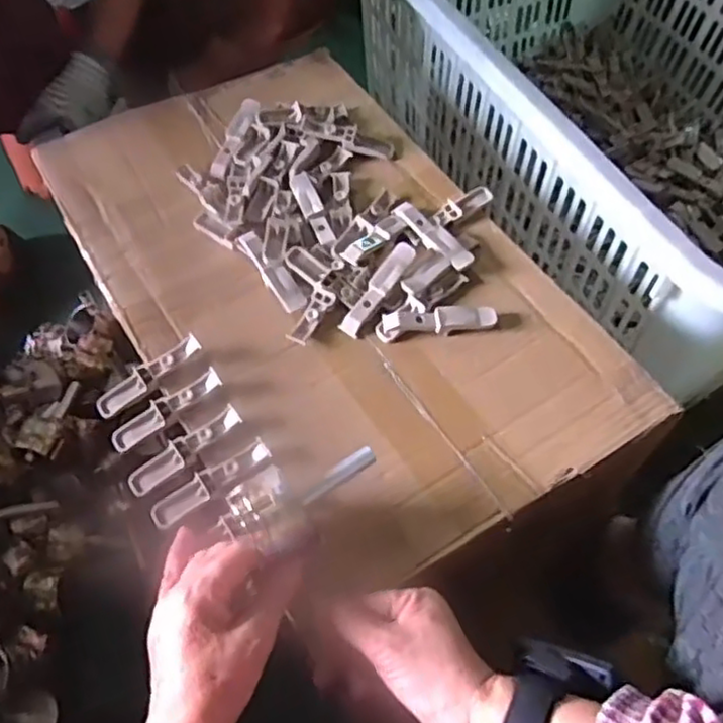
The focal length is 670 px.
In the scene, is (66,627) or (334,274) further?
(66,627)

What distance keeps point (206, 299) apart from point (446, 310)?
0.737ft

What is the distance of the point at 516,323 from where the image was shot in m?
0.61

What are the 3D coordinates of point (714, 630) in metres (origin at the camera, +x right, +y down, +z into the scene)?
(0.216, 0.165, 0.412)

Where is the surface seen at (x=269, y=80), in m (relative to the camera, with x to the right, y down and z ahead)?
(-0.106, -0.324, 0.774)

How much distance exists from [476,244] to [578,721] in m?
0.42

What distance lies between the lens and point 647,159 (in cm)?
108.6

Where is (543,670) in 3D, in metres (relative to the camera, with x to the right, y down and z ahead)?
(0.113, 0.191, 0.415)

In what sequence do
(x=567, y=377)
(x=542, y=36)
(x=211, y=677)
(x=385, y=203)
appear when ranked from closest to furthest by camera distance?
(x=211, y=677)
(x=567, y=377)
(x=385, y=203)
(x=542, y=36)

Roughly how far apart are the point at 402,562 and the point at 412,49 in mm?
672

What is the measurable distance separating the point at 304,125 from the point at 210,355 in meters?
0.28

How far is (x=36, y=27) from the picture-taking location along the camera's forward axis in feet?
2.77

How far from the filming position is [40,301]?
41.91 inches

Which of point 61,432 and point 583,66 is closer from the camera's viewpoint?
point 61,432

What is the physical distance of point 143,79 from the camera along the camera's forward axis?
105.9cm

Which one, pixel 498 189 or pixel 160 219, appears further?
pixel 498 189

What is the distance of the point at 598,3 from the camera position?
117.8 centimetres

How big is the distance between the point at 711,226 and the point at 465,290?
1.949 feet

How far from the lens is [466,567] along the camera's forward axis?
0.81 m

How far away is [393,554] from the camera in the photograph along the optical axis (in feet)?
1.66

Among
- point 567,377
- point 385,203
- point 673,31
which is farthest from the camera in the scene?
point 673,31

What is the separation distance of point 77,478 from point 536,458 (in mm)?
561

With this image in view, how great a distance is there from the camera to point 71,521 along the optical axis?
80.5 centimetres
